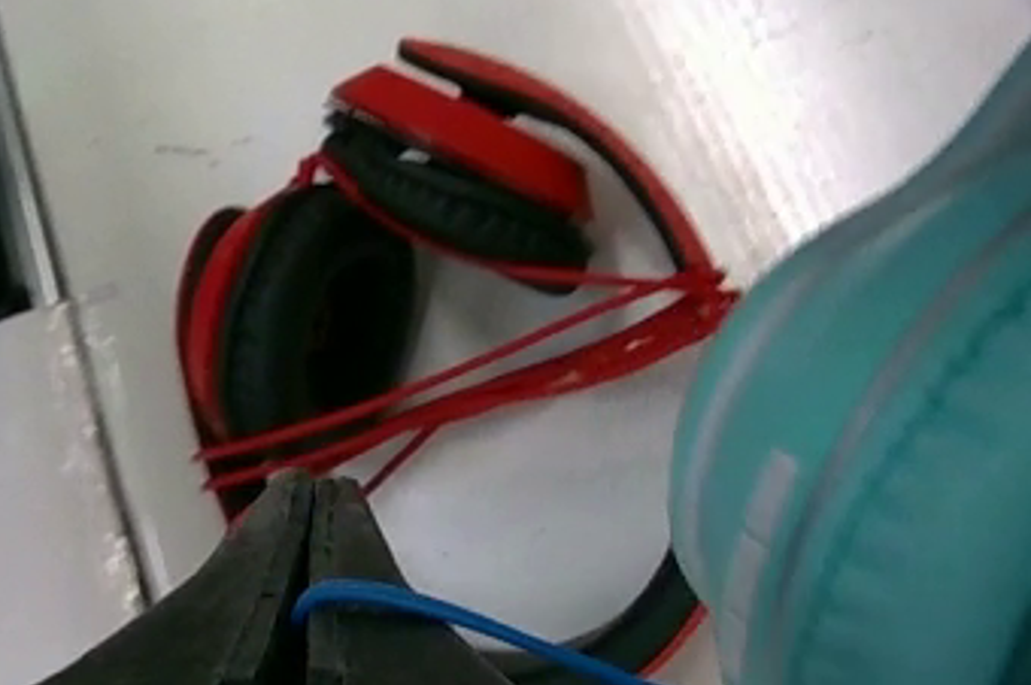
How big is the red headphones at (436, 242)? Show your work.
Real size ≈ 14.0 cm
Edges: (179, 355), (637, 154)
Size in pixels = √((637 − 179)² + (355 − 154)²) = 500 px
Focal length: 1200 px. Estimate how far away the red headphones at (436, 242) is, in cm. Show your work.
Depth = focal length × real size ÷ size in pixels = 1200 × 14.0 ÷ 500 = 33.6 cm
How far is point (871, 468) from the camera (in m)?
0.12
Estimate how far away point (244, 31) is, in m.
0.44
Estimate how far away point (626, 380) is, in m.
0.37
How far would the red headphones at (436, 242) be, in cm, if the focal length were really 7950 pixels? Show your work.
Depth = focal length × real size ÷ size in pixels = 7950 × 14.0 ÷ 500 = 222.6 cm
